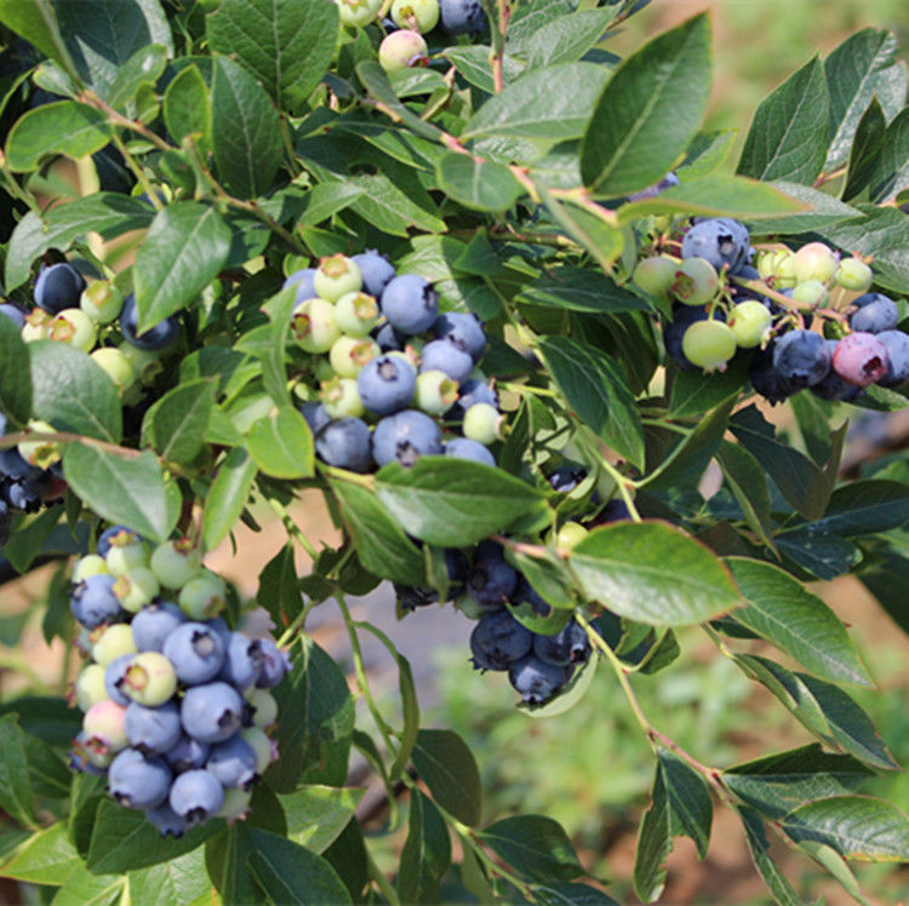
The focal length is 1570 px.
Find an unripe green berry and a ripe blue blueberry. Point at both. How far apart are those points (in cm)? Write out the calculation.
Unripe green berry: at (709, 344), depth ≈ 39.5 cm
Ripe blue blueberry: at (405, 439), depth ≈ 35.0 cm
Difference across the image ≈ 7.9 cm
Depth difference = 39.5 - 35.0 = 4.5 cm
Total distance = √(difference across the image² + depth difference²) = √(7.9² + 4.5²) = 9.1 cm
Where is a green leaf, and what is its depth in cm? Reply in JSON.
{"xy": [715, 200], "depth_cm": 33.2}
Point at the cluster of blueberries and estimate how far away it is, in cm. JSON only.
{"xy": [170, 683], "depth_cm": 34.3}
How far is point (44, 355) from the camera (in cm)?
36.0
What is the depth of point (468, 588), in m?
0.386
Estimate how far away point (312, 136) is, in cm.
40.2
